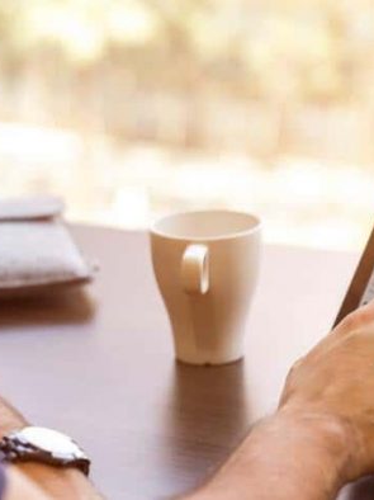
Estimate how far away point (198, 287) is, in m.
1.03
